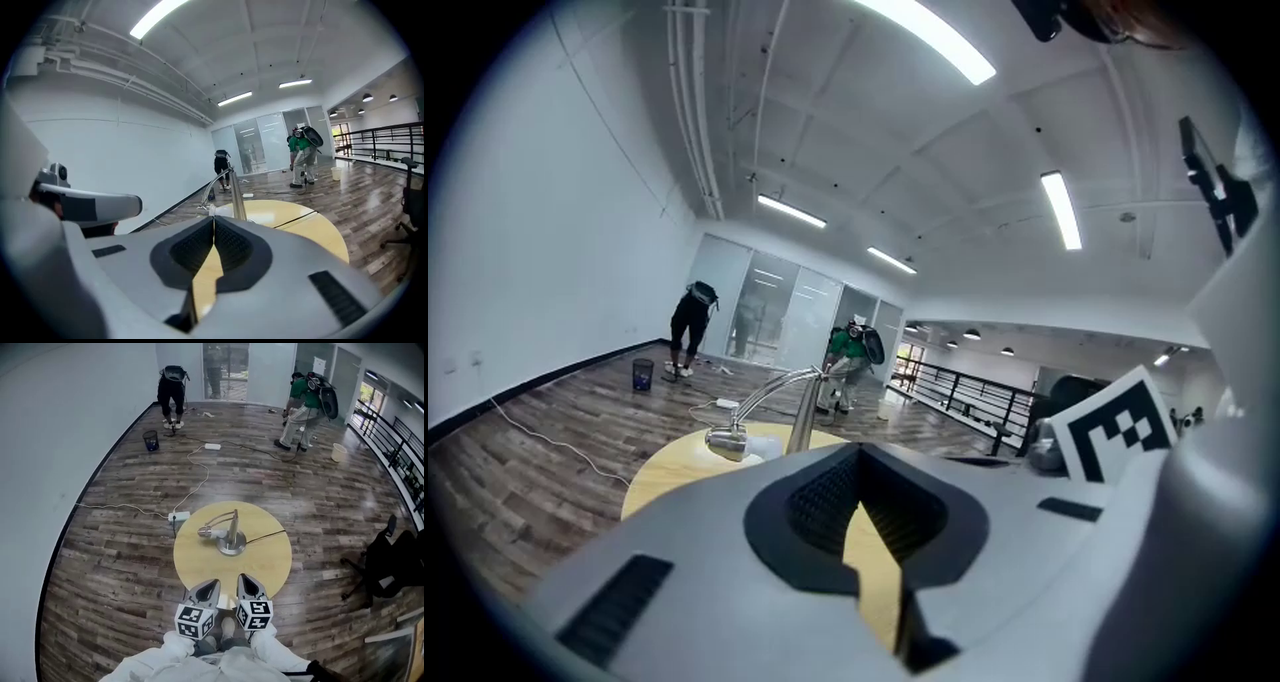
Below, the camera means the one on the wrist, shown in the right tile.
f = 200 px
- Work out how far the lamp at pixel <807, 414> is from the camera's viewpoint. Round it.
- 0.3 m
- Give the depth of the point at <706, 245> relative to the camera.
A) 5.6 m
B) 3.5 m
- B
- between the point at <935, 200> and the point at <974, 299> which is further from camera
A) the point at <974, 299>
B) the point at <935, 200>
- A
